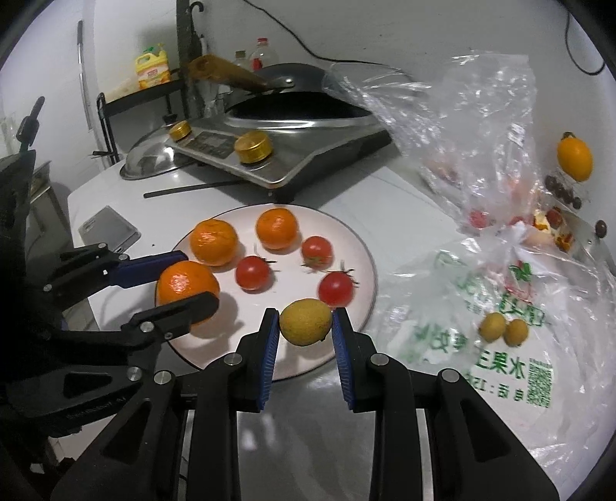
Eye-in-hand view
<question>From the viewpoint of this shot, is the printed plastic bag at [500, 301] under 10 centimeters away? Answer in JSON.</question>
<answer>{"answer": false}</answer>
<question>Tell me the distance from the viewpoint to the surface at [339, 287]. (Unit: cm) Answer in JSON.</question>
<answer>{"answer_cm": 16.8}</answer>
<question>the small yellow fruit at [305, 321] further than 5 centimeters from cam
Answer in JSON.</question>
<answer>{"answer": true}</answer>
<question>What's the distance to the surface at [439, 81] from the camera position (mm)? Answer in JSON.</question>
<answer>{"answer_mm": 191}</answer>
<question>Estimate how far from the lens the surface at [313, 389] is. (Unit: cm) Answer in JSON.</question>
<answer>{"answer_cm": 13.9}</answer>
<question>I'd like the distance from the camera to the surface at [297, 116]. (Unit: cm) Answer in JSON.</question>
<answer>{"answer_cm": 30.2}</answer>
